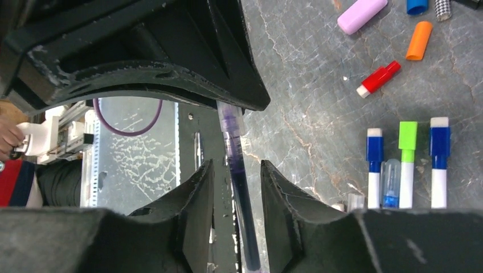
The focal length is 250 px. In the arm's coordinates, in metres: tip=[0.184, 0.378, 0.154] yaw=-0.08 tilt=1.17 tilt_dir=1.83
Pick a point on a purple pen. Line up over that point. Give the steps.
Purple pen: pixel (356, 18)
Going straight down, the gripper lands at: (237, 164)
Gap right in the image ≈ 0.048 m
Gap up in the image ≈ 0.146 m
Image right, in the arm's axes = (cos(yaw), sin(yaw)) = (cos(-0.08), sin(-0.08)) = (0.997, -0.080)
Image up, in the arm's axes = (-sin(yaw), cos(yaw)) = (0.080, 0.997)
Move = gap right · image right + gap up · image up = 0.048 · (0.997, -0.080) + 0.146 · (0.080, 0.997) = (0.060, 0.142) m
Target = tip + move = (0.184, 0.378) + (0.060, 0.142) = (0.244, 0.520) m
Distance to move = √(0.060² + 0.142²) = 0.154 m
Lined up to begin with (within 0.02 m)? 0.154 ≥ 0.02, so no
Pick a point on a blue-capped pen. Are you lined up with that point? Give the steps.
Blue-capped pen: pixel (439, 133)
Going straight down, the gripper lands at: (237, 164)
Gap right in the image ≈ 0.100 m
Gap up in the image ≈ 0.026 m
Image right, in the arm's axes = (cos(yaw), sin(yaw)) = (cos(-0.08), sin(-0.08)) = (0.997, -0.080)
Image up, in the arm's axes = (-sin(yaw), cos(yaw)) = (0.080, 0.997)
Move = gap right · image right + gap up · image up = 0.100 · (0.997, -0.080) + 0.026 · (0.080, 0.997) = (0.102, 0.018) m
Target = tip + move = (0.184, 0.378) + (0.102, 0.018) = (0.286, 0.396) m
Distance to move = √(0.102² + 0.018²) = 0.104 m
Lined up (within 0.02 m)? 0.104 ≥ 0.02, so no
